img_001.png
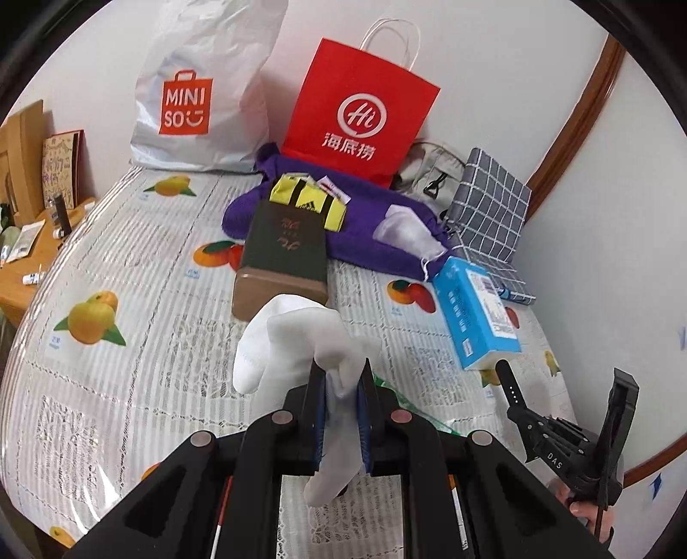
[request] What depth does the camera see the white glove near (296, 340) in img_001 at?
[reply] about 0.110m
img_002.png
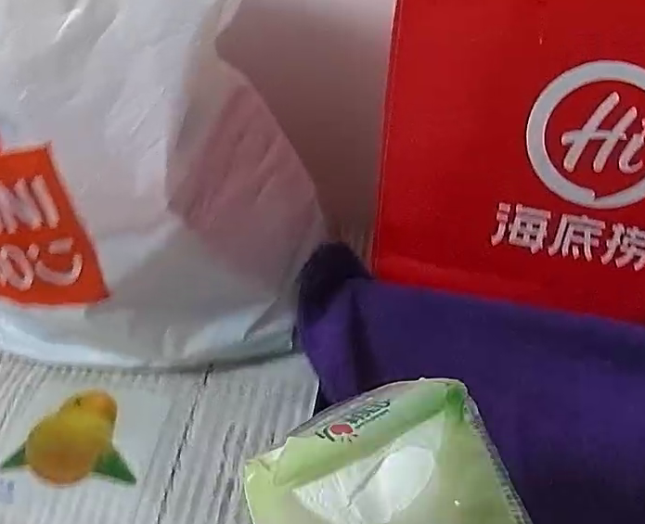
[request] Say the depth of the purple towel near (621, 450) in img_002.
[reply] about 0.287m
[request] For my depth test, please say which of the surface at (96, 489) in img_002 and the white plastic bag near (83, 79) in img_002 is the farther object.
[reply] the surface at (96, 489) in img_002
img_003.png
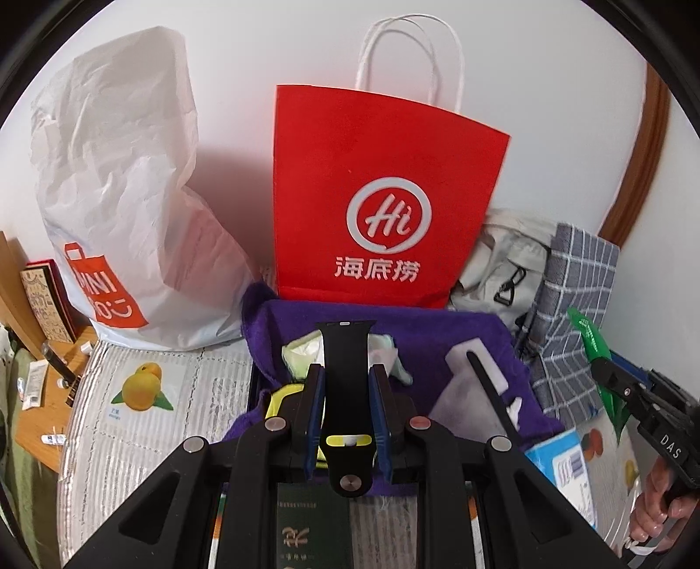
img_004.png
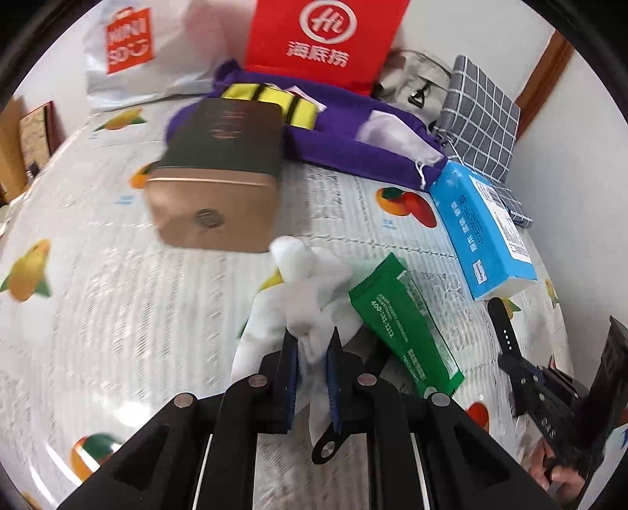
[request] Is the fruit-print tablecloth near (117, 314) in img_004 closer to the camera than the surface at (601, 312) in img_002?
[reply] yes
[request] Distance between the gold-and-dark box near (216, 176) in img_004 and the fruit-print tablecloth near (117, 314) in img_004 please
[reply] about 0.107m
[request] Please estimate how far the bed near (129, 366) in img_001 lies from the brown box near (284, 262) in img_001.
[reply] about 0.166m
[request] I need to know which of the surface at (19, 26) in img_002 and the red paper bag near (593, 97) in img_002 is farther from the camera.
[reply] the red paper bag near (593, 97) in img_002
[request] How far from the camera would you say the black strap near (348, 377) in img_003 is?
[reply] about 0.123m
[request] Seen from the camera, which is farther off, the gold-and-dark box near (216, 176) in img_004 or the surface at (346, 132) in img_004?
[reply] the surface at (346, 132) in img_004
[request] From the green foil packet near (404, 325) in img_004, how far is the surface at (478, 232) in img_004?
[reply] about 0.154m
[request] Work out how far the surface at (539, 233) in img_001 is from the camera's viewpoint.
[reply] about 0.631m
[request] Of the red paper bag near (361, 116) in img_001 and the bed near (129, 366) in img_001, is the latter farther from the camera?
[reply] no
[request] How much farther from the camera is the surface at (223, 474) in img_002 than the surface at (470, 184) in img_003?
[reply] 0.050m
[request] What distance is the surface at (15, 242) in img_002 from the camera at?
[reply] about 0.248m
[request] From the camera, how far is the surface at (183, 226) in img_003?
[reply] about 0.183m
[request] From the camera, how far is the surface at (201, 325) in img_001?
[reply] about 0.220m
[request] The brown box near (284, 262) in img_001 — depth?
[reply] about 0.220m
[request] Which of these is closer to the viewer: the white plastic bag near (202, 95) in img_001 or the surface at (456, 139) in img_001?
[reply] the white plastic bag near (202, 95) in img_001
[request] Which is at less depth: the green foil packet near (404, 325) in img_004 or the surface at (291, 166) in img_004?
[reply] the green foil packet near (404, 325) in img_004
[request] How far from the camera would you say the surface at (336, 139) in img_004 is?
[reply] about 0.212m
